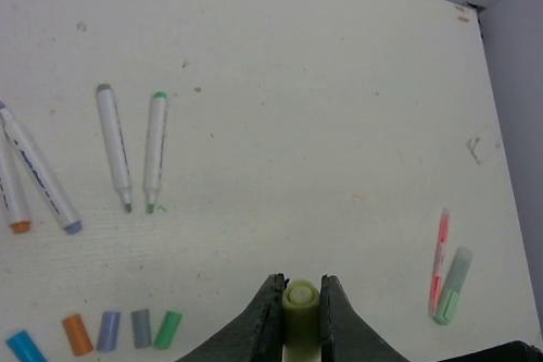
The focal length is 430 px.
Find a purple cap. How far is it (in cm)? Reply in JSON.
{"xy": [111, 317], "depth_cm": 33.4}
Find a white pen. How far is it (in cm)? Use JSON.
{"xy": [19, 134], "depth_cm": 31.8}
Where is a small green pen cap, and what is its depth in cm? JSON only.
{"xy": [171, 321], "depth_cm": 35.9}
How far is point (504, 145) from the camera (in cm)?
79.9
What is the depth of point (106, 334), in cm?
33.0
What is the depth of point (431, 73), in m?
0.651
